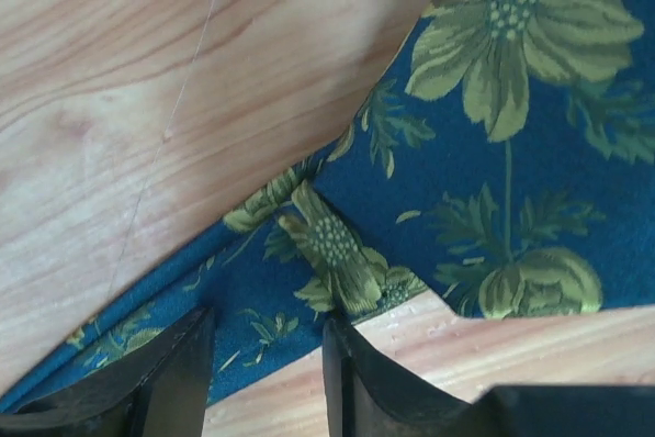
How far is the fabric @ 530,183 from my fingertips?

about 0.083m

